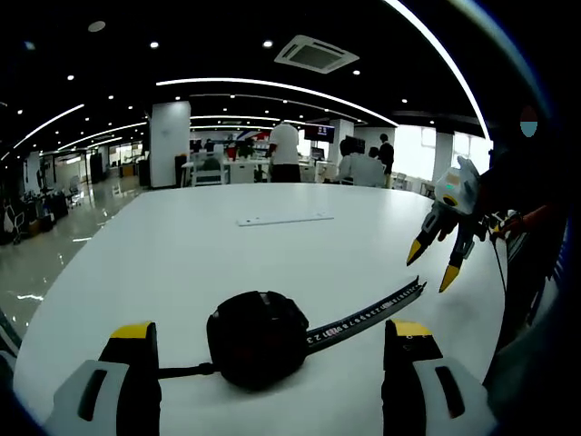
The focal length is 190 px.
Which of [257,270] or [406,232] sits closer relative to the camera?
[257,270]

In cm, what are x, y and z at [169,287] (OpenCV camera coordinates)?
(-16.6, 8.4, 24.7)

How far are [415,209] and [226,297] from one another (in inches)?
41.02

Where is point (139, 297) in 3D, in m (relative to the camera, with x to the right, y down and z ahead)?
(-0.204, 0.096, 0.213)

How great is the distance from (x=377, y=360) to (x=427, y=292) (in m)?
0.19

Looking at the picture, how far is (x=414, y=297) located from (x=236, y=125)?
19.728ft

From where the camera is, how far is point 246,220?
51.9 cm

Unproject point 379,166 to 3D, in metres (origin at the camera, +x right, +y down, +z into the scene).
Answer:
(1.078, -0.696, 1.800)

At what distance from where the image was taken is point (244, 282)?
280mm

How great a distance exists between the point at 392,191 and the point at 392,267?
1.29m

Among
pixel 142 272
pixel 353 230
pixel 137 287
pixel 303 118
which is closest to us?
pixel 137 287

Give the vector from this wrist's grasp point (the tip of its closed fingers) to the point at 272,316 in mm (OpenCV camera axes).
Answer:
(-9, 1, 10)

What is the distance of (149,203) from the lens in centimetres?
63.0

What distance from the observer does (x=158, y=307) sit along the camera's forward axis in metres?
0.21

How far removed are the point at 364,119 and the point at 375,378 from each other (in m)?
6.87

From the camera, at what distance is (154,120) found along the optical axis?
377.5 cm

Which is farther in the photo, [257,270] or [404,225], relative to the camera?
[404,225]

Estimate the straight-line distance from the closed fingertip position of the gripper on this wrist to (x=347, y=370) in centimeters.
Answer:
11.3

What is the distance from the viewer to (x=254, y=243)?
0.40 meters

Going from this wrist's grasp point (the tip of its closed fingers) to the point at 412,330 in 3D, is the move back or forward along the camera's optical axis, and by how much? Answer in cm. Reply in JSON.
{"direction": "back", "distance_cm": 4.0}

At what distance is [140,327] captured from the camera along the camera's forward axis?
0.08m

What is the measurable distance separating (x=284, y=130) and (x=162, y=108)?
392.7cm

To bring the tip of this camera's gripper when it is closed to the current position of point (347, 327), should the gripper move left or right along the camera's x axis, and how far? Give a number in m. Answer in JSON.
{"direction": "right", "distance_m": 0.078}

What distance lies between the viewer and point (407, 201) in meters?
1.04

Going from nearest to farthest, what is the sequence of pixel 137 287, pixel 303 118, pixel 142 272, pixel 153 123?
pixel 137 287, pixel 142 272, pixel 153 123, pixel 303 118

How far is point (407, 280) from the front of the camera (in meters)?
0.30

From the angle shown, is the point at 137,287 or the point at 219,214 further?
the point at 219,214
